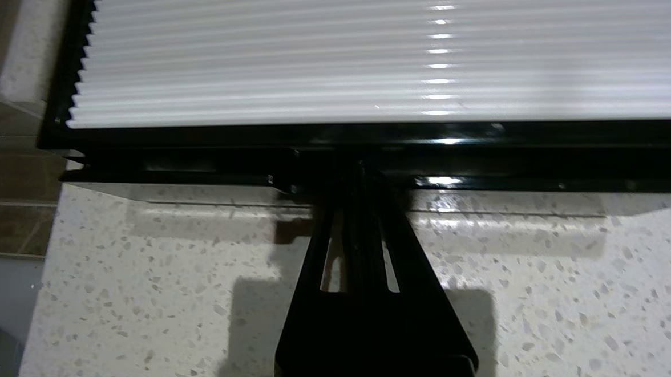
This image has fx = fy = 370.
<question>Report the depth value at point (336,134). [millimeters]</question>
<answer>I'd estimate 110 mm.</answer>
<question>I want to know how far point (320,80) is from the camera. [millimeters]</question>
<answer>Looks like 116 mm.</answer>
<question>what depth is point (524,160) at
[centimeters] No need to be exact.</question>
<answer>11 cm.</answer>
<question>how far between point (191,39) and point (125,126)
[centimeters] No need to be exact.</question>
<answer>Best guess: 4 cm.</answer>
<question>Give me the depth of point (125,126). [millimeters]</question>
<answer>It's about 123 mm away.</answer>
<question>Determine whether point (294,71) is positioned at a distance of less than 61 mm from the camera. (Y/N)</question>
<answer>N</answer>
